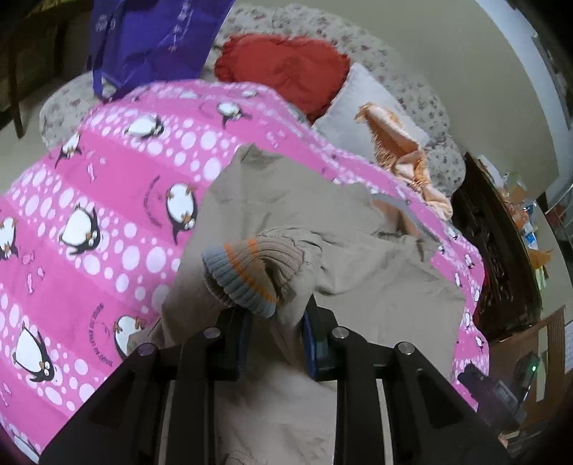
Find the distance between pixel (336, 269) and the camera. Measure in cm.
Roughly 18.3cm.
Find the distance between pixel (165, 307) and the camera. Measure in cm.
Roughly 14.7cm.
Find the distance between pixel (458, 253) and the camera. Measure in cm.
Roughly 44.5cm.
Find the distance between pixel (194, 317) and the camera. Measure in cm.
Roughly 14.6cm.
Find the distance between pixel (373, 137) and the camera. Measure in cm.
Roughly 58.0cm.
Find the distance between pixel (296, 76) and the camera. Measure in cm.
Roughly 53.5cm.
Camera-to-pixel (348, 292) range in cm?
About 18.1cm from the camera.
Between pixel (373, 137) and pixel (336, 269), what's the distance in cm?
Looks like 57.0cm.
